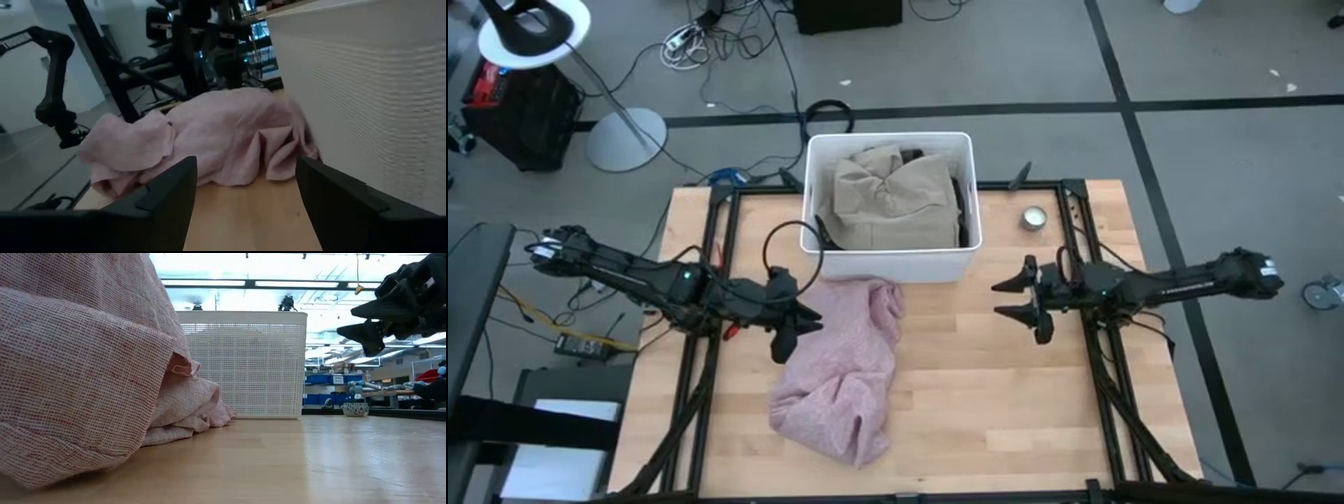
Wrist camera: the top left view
Which way to the pink cloth at (208, 139) from the tool tip, left or right?
=> With respect to the fingers, the pink cloth at (208, 139) is located on the left.
What is the distance between the camera and the pink cloth at (208, 139)?
=> The distance between the lens and the pink cloth at (208, 139) is 37.1 centimetres.
